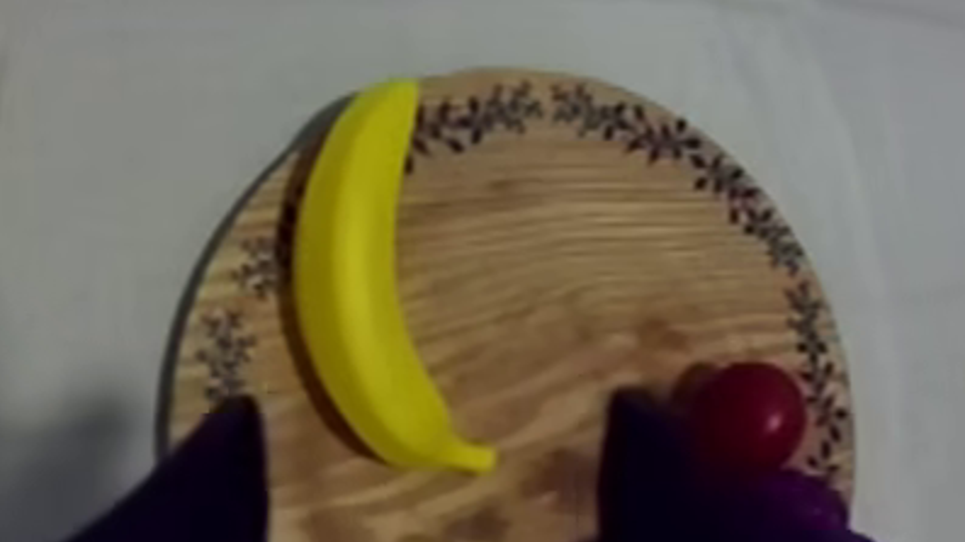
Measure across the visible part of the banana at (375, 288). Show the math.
Real size ≈ 13.6 cm
Endpoints: (339, 116), (413, 466)
Size in the image = √((413 - 339)² + (466 - 116)²) = 358 px
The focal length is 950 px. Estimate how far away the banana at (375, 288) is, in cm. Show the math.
Distance = focal length × real size / size in the image = 950 × 13.6 / 358 = 36.1 cm
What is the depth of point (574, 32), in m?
0.452
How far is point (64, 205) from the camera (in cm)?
34.7
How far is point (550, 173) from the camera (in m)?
0.413
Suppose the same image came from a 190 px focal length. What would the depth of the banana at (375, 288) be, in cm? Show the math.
Distance = focal length × real size / size in the image = 190 × 13.6 / 358 = 7.2 cm
